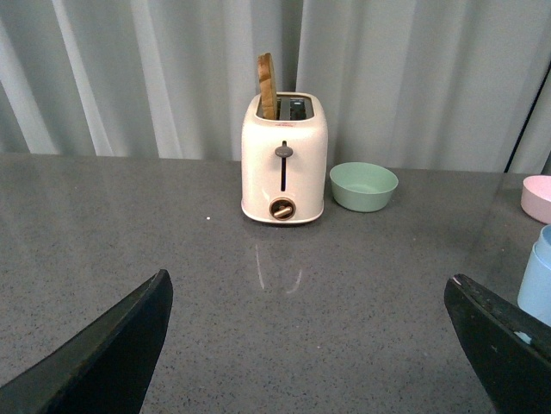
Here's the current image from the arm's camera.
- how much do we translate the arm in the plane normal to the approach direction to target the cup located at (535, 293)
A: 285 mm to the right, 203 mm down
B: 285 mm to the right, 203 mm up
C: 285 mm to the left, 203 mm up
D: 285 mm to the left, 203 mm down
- A
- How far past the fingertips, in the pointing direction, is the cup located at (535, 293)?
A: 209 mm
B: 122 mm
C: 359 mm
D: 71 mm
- A
